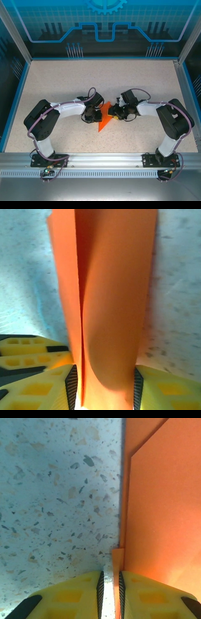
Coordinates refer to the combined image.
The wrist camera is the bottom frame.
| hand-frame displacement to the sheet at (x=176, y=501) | 3.4 cm to the right, 4.2 cm up, 1.3 cm forward. |
